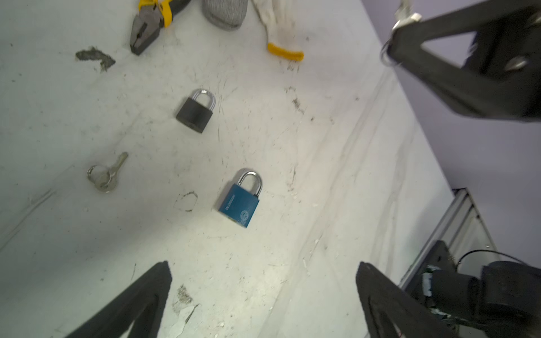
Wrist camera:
<question>Give a pixel on the blue padlock, and its distance along the optical axis in inches. Answer in JSON.</question>
<answer>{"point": [239, 201], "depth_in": 8.6}</answer>
<question>Let me know the depth of the smaller black padlock. Report lengths in inches. Answer in JSON.</question>
<answer>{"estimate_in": 8.7}</answer>
<question>Compare the depth of the spot at pixel (105, 23) and the spot at pixel (361, 269); which is closer to the camera? Answer in JSON.</question>
<answer>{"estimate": "spot at pixel (361, 269)"}</answer>
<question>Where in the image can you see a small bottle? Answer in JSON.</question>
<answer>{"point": null}</answer>
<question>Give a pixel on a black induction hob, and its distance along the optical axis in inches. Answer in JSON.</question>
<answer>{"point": null, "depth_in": null}</answer>
